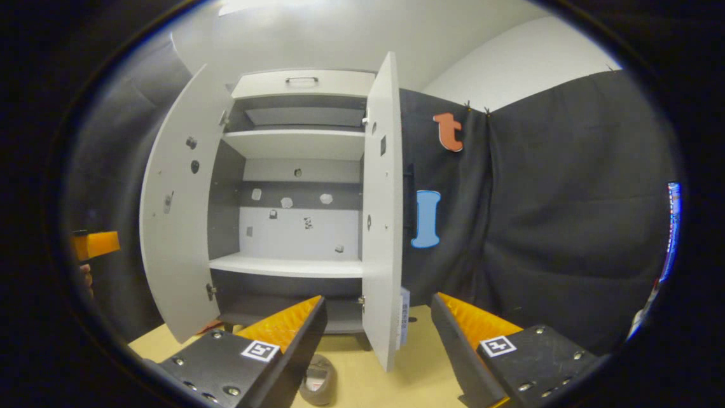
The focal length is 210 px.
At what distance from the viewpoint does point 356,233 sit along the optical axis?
32.21 inches

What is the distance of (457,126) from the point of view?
1010 millimetres

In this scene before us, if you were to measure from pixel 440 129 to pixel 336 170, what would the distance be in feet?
2.090

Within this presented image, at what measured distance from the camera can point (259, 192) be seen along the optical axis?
2.486ft

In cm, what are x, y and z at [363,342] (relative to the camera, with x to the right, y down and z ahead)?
(-0.6, 52.2, 52.8)

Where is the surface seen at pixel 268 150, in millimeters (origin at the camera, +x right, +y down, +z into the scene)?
(-358, -231, 685)

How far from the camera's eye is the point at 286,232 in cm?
76.9

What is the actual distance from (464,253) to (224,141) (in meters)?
1.238

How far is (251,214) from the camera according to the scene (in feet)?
2.447

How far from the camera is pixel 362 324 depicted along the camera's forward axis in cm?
47.9

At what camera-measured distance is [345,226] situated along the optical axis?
2.665 ft

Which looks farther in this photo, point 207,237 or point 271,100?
point 271,100

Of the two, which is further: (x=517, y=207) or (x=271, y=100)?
(x=517, y=207)

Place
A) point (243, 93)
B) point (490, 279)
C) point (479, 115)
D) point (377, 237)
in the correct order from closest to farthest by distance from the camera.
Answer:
point (377, 237)
point (243, 93)
point (490, 279)
point (479, 115)

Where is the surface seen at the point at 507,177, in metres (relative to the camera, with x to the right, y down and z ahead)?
(0.802, -0.177, 0.910)

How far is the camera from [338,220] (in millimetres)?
809

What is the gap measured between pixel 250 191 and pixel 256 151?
187 mm

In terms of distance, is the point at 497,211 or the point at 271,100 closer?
the point at 271,100

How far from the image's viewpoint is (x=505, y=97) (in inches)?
39.22

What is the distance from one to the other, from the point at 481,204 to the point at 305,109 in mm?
1026

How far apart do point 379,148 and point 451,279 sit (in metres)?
0.934

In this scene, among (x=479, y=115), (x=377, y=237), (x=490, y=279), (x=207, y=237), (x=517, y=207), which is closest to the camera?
(x=377, y=237)

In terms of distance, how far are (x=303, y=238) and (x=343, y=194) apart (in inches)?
10.25
